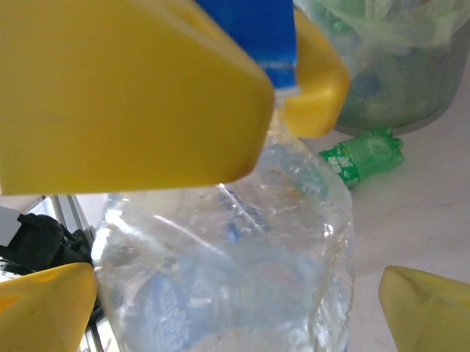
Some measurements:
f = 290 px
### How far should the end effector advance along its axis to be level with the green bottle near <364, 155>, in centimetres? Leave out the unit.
27.4

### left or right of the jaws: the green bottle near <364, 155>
right

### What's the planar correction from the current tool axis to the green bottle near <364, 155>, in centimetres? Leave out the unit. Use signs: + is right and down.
16.4, 7.0

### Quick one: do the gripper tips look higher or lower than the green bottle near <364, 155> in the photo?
lower

